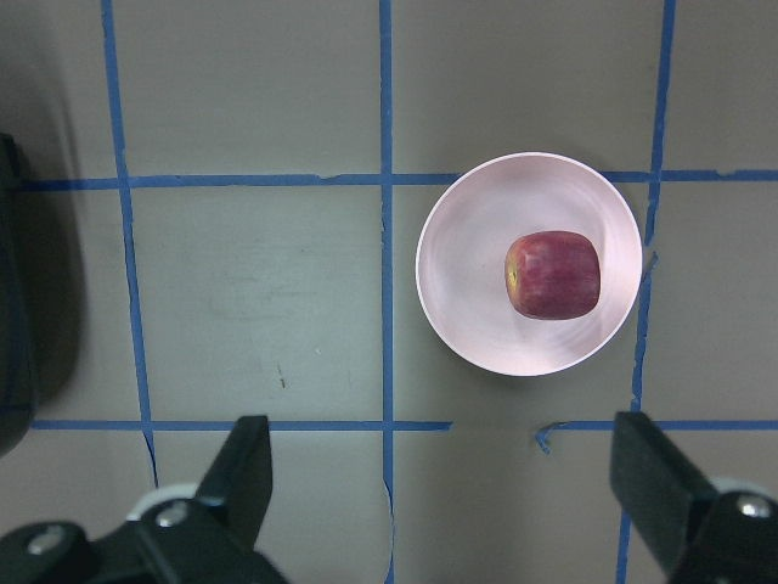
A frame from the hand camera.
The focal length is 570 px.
Operator: With pixel columns counted from the left edge, is the centre column minus the apple at column 552, row 267's column negative or positive?
Robot: negative
Operator: Which vertical rule-of-thirds line is the apple at column 552, row 267 farther from: left or right?
Robot: left
